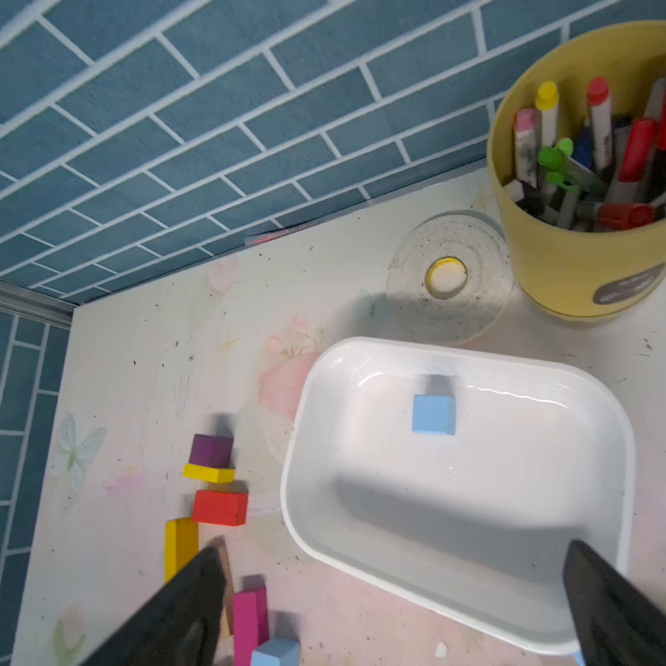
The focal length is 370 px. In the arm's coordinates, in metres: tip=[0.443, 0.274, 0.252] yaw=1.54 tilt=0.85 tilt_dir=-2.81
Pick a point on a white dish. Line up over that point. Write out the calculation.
White dish: at (452, 519)
Going straight down, the gripper lands at: (499, 504)
Gap right in the picture ≈ -0.040 m
Gap up in the picture ≈ -0.012 m
Picture right, in the arm's axes = (cos(yaw), sin(yaw)) = (cos(1.54), sin(1.54)) = (0.031, 1.000)
Picture up, in the arm's axes = (-sin(yaw), cos(yaw)) = (-1.000, 0.031)
Move = gap right × picture right + gap up × picture up = -0.040 × (0.031, 1.000) + (-0.012) × (-1.000, 0.031) = (0.011, -0.040) m
Target = tip + move = (0.443, 0.274) + (0.011, -0.040) = (0.454, 0.234) m
Distance to move = √(0.011² + (-0.040)²) = 0.041 m
Lined up before moving (within 0.02 m)? 0.041 ≥ 0.02, so no
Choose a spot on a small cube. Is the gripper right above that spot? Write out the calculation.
Small cube: at (433, 408)
Going straight down, the gripper lands at: (499, 504)
Gap right in the picture ≈ -0.043 m
Gap up in the picture ≈ 0.070 m
Picture right, in the arm's axes = (cos(yaw), sin(yaw)) = (cos(1.54), sin(1.54)) = (0.031, 1.000)
Picture up, in the arm's axes = (-sin(yaw), cos(yaw)) = (-1.000, 0.031)
Move = gap right × picture right + gap up × picture up = -0.043 × (0.031, 1.000) + 0.070 × (-1.000, 0.031) = (-0.071, -0.041) m
Target = tip + move = (0.443, 0.274) + (-0.071, -0.041) = (0.372, 0.233) m
Distance to move = √((-0.071)² + (-0.041)²) = 0.082 m
Lined up (within 0.02 m)? 0.082 ≥ 0.02, so no
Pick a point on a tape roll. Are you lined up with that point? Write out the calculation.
Tape roll: at (455, 241)
Going straight down, the gripper lands at: (499, 504)
Gap right in the picture ≈ -0.021 m
Gap up in the picture ≈ 0.228 m
Picture right, in the arm's axes = (cos(yaw), sin(yaw)) = (cos(1.54), sin(1.54)) = (0.031, 1.000)
Picture up, in the arm's axes = (-sin(yaw), cos(yaw)) = (-1.000, 0.031)
Move = gap right × picture right + gap up × picture up = -0.021 × (0.031, 1.000) + 0.228 × (-1.000, 0.031) = (-0.229, -0.014) m
Target = tip + move = (0.443, 0.274) + (-0.229, -0.014) = (0.214, 0.260) m
Distance to move = √((-0.229)² + (-0.014)²) = 0.229 m
Lined up (within 0.02 m)? 0.229 ≥ 0.02, so no
